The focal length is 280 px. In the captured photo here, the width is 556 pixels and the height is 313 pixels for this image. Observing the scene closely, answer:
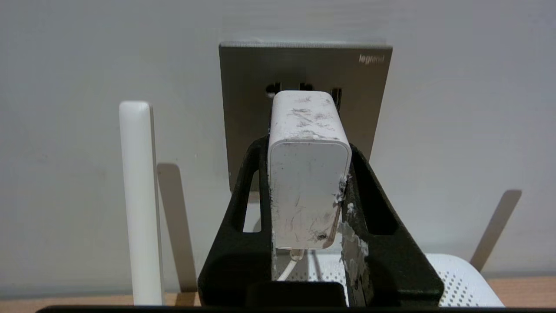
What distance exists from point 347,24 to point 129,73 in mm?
112

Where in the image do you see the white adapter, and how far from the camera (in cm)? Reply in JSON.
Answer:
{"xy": [308, 174], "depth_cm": 10.6}

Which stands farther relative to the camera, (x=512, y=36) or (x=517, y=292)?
(x=517, y=292)

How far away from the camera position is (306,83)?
141mm

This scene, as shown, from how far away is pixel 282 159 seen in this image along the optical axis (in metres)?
0.103

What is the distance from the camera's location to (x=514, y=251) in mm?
231

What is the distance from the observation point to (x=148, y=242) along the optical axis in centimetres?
12.9

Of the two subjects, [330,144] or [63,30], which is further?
[63,30]

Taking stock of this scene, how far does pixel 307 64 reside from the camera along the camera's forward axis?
0.450 feet

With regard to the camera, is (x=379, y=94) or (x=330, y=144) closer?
(x=330, y=144)

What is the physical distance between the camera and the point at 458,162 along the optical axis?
0.182 meters

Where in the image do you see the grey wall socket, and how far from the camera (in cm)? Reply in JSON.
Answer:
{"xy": [303, 64], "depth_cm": 13.7}

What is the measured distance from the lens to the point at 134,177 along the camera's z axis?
0.123 meters

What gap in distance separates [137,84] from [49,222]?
0.121 m

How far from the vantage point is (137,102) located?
0.398ft

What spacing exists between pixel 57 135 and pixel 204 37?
4.02 inches

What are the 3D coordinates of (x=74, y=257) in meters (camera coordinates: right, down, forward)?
(-0.149, 0.070, 0.205)

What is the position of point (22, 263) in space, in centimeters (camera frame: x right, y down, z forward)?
(-18.7, 7.5, 20.5)

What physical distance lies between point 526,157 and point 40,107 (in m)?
0.293
